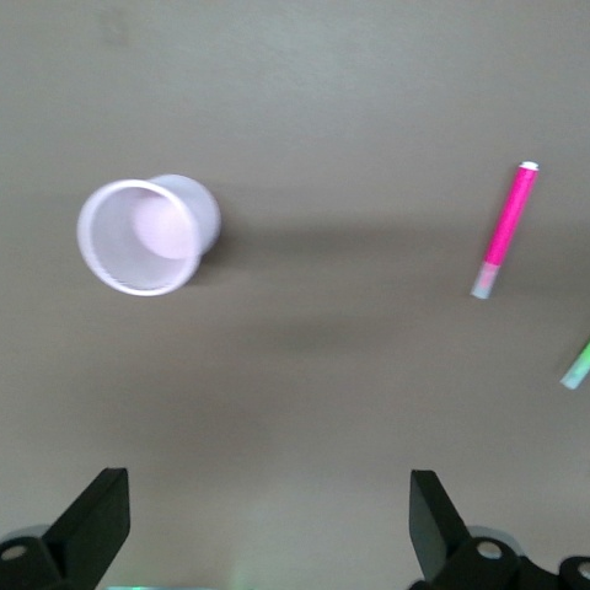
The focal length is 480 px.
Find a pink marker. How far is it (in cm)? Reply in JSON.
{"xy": [527, 169], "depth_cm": 42.3}
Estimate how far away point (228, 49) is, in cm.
40.3
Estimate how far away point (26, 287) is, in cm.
47.8
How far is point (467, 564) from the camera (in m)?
0.100
